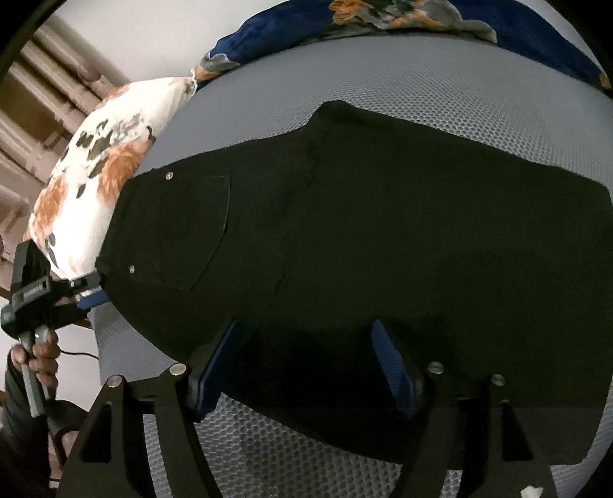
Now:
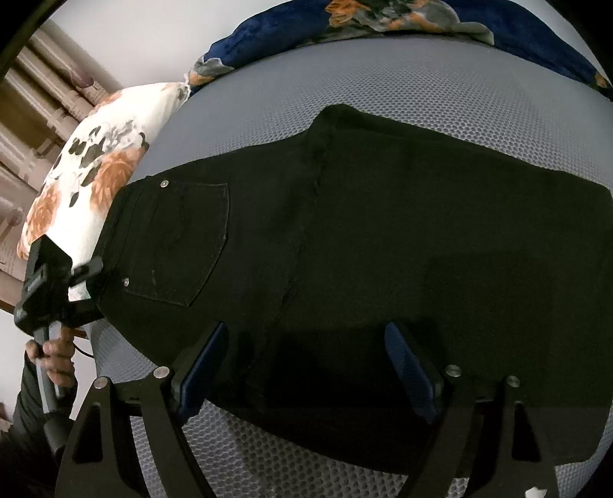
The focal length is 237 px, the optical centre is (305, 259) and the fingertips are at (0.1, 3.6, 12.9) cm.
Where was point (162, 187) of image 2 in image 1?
[167, 179]
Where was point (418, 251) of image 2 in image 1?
[406, 242]
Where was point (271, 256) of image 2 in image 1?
[268, 245]
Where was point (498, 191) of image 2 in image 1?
[489, 186]
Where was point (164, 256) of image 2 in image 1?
[167, 244]
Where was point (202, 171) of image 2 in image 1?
[205, 164]
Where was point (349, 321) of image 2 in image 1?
[338, 312]
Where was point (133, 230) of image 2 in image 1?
[139, 220]
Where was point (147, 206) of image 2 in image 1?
[153, 198]
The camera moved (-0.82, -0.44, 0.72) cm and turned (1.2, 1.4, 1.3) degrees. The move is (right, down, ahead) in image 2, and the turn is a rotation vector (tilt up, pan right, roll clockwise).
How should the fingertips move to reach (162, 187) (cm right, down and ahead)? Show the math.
Match in image 1: (167, 179)
Lens distortion: too large to triangulate
Depth ≈ 20.8 cm
Right of the camera ≈ -15.1 cm
Down from the camera ≈ -7.6 cm
Offset = (right, down, depth) - fingertips = (-15.1, -7.6, 20.8) - (0.1, 3.6, 12.9) = (-15.2, -11.2, 7.9) cm
Between the fingers? no
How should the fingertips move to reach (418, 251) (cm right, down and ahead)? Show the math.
Match in image 1: (406, 242)
Lens distortion: too large to triangulate
Depth ≈ 11.9 cm
Right of the camera ≈ 6.2 cm
Down from the camera ≈ -0.4 cm
Offset = (right, down, depth) - fingertips = (6.2, -0.4, 11.9) - (0.1, 3.6, 12.9) = (6.1, -4.0, -1.0) cm
Between the fingers? no
